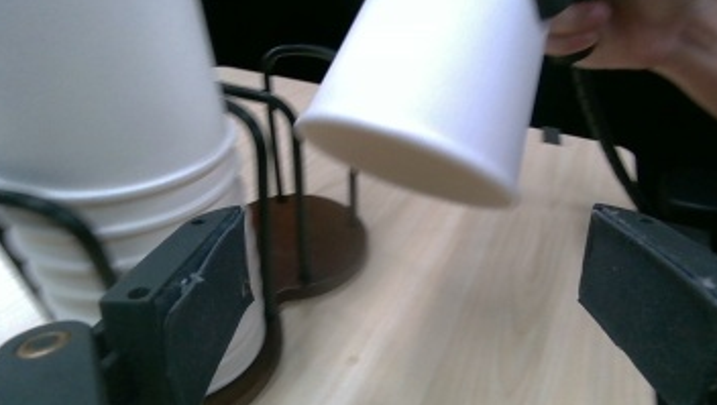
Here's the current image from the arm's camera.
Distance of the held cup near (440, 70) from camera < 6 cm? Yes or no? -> no
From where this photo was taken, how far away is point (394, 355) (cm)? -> The camera is 24.2 cm from point (394, 355).
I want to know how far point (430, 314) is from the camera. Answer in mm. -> The depth is 268 mm.
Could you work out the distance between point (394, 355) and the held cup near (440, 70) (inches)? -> Straight line: 6.6 in.
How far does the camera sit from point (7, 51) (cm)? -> I'd say 12.1 cm.
